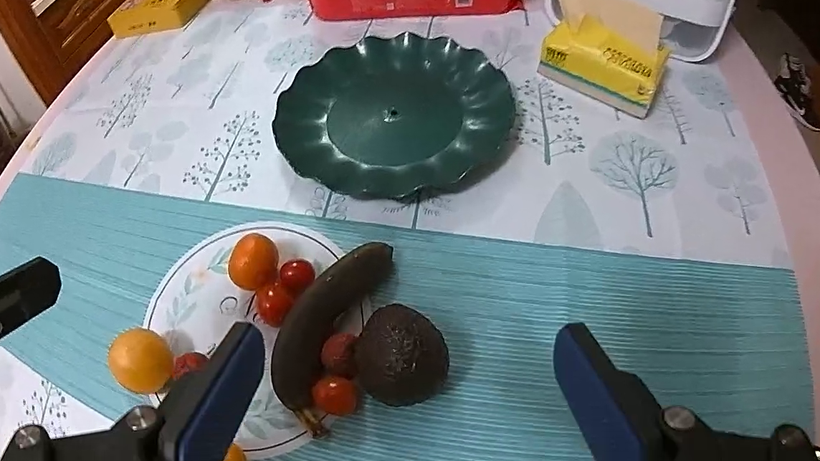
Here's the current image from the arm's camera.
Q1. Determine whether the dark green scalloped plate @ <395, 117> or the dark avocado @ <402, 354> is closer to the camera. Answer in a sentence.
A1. Pretty sure it's the dark avocado.

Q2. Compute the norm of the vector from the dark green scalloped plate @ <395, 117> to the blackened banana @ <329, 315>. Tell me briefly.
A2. 22.0 cm or so.

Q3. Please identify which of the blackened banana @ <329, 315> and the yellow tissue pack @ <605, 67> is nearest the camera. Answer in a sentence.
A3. It's the blackened banana.

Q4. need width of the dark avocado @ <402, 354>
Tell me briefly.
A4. Around 6.1 cm, I'd say.

